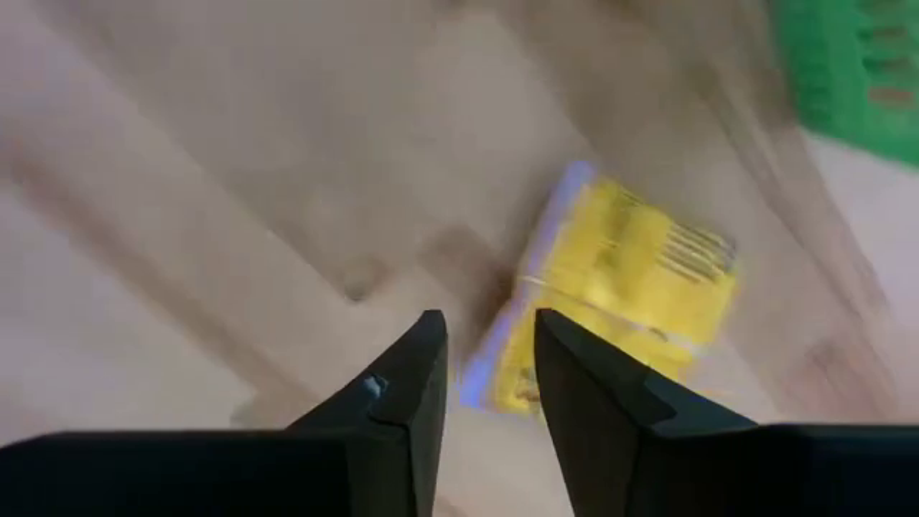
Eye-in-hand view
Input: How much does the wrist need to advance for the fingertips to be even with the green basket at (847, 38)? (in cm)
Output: 3.3
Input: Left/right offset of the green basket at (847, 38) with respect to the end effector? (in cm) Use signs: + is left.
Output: -8.9
